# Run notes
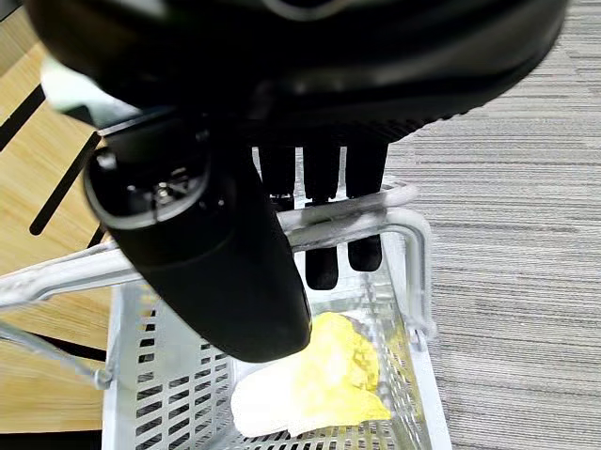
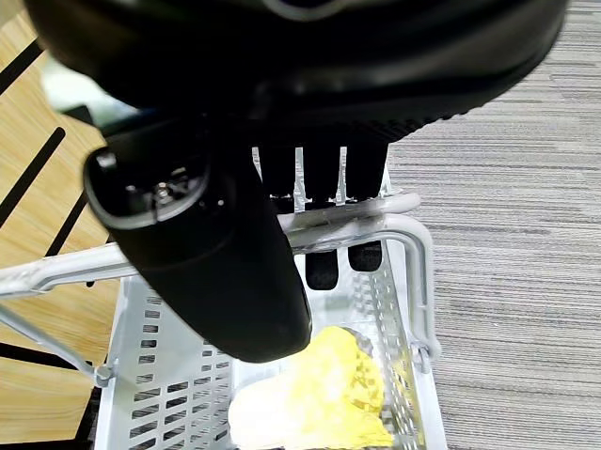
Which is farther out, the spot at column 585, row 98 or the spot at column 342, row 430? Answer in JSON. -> {"estimate": "spot at column 585, row 98"}
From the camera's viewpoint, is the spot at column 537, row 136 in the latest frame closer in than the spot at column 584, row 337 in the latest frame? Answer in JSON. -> {"estimate": false}
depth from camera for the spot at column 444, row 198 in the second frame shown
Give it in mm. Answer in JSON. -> {"estimate_mm": 743}
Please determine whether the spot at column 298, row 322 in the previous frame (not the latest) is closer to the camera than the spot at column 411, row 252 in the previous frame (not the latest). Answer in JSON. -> {"estimate": true}
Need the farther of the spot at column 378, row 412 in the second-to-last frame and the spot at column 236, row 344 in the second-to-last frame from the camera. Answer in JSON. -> {"estimate": "spot at column 378, row 412 in the second-to-last frame"}
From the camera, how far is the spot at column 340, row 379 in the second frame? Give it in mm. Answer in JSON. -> {"estimate_mm": 272}
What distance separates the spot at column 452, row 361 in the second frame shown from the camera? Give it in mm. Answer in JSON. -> {"estimate_mm": 541}
